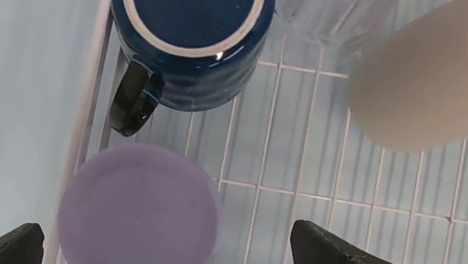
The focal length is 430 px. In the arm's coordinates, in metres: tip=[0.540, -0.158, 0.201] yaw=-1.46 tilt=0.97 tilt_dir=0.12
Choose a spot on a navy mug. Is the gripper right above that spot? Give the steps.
Navy mug: pixel (193, 6)
Going straight down, the gripper lands at: (166, 232)
Gap right in the image ~ 0.013 m
Gap up in the image ~ 0.108 m
Image right, in the arm's axes = (cos(yaw), sin(yaw)) = (cos(-1.46), sin(-1.46)) = (0.111, -0.994)
Image up, in the arm's axes = (-sin(yaw), cos(yaw)) = (0.994, 0.111)
Move = gap right * image right + gap up * image up = 0.013 * (0.111, -0.994) + 0.108 * (0.994, 0.111) = (0.109, -0.001) m
Goal = tip + move = (0.540, -0.158) + (0.109, -0.001) = (0.649, -0.159) m
Distance to move = sqrt(0.109**2 + (-0.001)**2) = 0.109 m
Lined up (within 0.02 m)? 0.109 >= 0.02, so no
